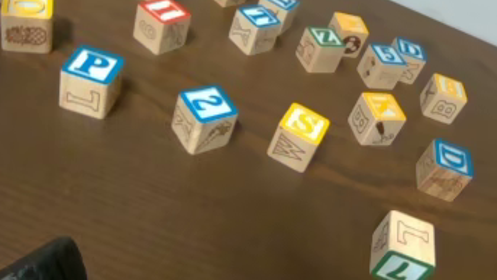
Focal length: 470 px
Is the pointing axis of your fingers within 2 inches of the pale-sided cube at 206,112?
Nope
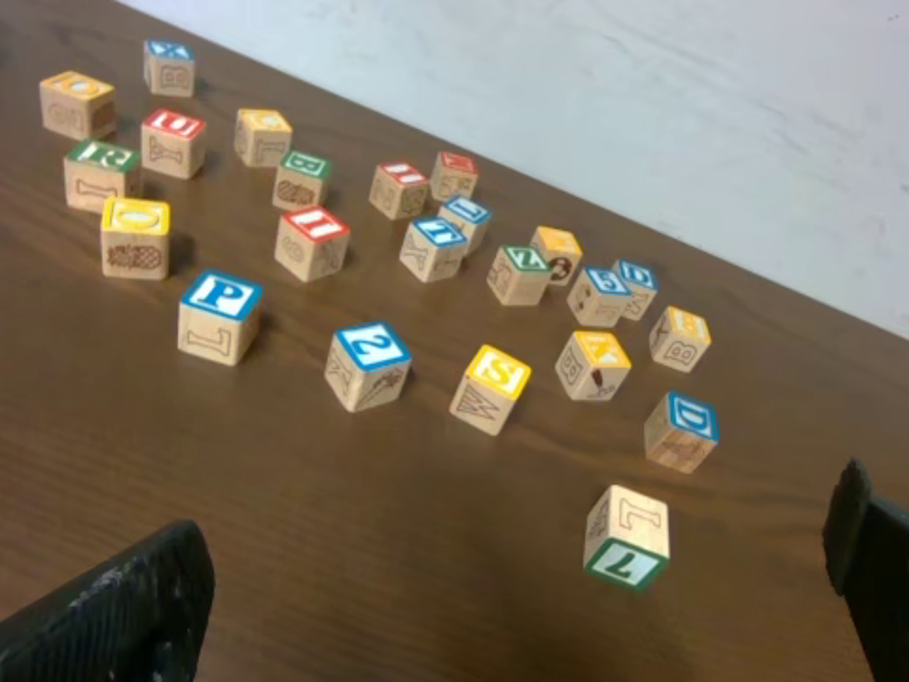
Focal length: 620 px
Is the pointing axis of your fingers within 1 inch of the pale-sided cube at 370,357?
Nope
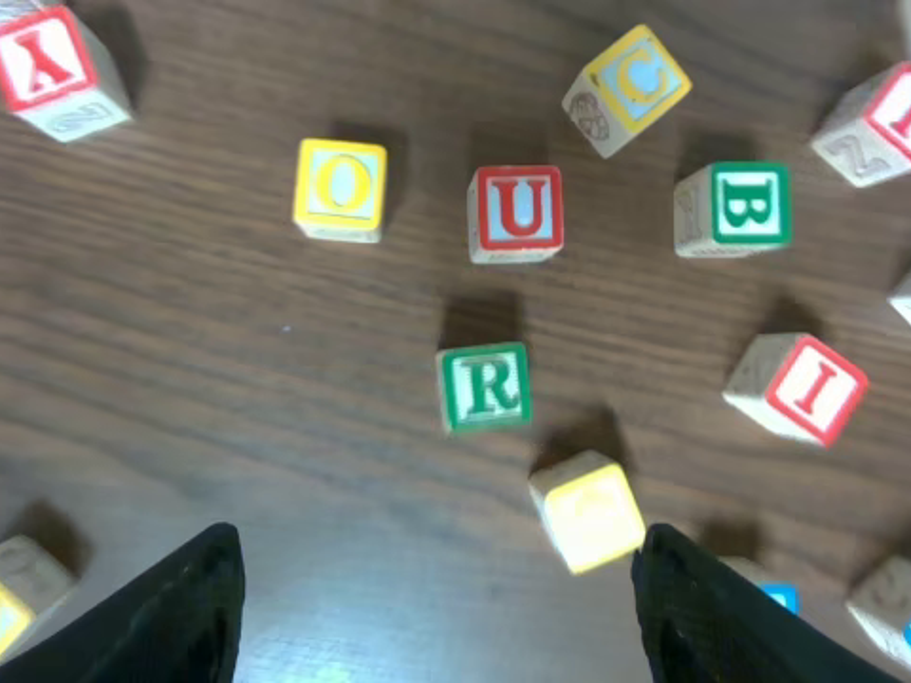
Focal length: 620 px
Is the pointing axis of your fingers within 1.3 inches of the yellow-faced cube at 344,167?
Nope
